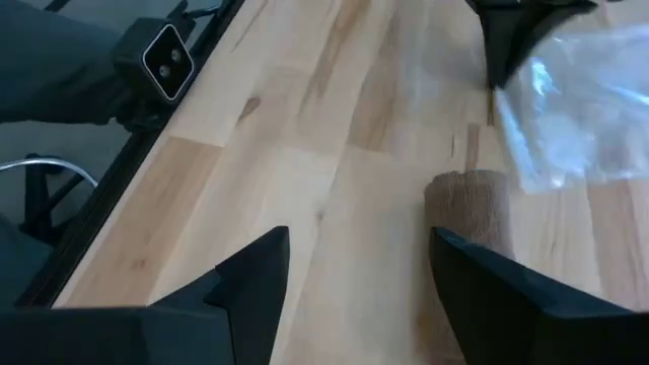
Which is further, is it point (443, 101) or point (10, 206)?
point (10, 206)

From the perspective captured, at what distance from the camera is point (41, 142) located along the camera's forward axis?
1.135 metres

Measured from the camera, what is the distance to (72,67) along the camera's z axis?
48.7 centimetres

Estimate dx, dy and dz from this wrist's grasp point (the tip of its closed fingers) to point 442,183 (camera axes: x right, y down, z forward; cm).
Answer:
(5.4, -1.9, 8.2)

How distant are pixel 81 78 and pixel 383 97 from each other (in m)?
0.490

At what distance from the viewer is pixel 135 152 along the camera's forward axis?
244mm

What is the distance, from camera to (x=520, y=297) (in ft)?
0.205

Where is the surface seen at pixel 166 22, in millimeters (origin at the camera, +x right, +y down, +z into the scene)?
(-118, -116, 235)

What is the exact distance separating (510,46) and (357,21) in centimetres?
14.1

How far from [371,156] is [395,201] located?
0.129ft

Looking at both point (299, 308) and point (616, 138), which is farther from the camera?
point (616, 138)

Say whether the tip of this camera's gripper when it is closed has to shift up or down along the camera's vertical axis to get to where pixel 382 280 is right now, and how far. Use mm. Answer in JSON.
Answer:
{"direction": "down", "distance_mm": 41}

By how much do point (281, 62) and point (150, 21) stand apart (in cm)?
10.4

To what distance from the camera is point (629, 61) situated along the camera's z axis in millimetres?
297

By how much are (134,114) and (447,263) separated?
262mm

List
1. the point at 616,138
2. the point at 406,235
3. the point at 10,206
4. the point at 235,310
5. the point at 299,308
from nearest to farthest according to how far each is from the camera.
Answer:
the point at 235,310
the point at 299,308
the point at 406,235
the point at 616,138
the point at 10,206

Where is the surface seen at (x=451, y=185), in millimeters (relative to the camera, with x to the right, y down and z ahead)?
(69, 0, 189)

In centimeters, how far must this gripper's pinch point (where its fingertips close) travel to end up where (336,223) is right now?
11.1

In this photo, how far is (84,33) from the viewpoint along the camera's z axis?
501mm

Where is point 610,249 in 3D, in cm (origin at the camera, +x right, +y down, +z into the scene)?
(18.3, 4.3, 21.3)

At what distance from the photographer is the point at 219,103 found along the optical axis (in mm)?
268

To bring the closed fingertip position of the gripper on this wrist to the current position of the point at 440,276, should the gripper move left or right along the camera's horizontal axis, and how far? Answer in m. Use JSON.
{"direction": "right", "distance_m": 0.022}

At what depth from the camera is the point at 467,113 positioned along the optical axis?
267 mm

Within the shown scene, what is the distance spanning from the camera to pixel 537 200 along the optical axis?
22.9cm

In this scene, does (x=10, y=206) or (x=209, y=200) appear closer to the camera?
(x=209, y=200)

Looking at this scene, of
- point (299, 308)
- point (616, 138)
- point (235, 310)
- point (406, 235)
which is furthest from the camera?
point (616, 138)

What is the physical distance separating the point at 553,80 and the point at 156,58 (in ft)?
1.056
